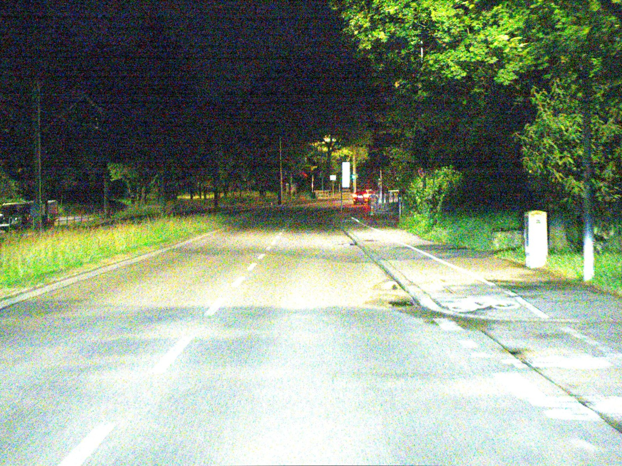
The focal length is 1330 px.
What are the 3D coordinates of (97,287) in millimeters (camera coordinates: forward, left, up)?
(22341, 3576, -901)

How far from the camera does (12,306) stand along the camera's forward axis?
18.7 metres

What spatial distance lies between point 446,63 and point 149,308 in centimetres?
1136

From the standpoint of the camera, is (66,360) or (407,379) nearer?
(407,379)

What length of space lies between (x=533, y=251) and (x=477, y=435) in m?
21.4

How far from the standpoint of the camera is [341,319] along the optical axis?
55.8ft

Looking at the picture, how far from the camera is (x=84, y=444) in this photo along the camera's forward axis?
8272mm

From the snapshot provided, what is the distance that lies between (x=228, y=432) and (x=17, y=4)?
49.5 m

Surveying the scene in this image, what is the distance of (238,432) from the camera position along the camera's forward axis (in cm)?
890

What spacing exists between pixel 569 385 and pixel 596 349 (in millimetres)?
2709

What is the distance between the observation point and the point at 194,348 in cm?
1381

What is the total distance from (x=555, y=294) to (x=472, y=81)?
10474 mm

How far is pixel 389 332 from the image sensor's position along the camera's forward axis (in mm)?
15408

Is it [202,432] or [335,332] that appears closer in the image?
[202,432]

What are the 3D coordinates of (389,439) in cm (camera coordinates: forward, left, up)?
(856, -51, -132)

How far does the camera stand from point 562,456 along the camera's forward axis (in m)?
8.06

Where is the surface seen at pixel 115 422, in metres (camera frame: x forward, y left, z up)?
(9.12, 1.34, -1.29)

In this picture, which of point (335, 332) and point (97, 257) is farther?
point (97, 257)

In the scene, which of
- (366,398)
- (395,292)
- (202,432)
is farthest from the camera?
(395,292)

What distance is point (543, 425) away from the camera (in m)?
9.12

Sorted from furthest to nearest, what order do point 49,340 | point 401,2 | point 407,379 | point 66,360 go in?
point 401,2 > point 49,340 > point 66,360 > point 407,379

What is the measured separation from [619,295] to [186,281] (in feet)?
27.1

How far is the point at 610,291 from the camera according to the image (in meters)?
19.7
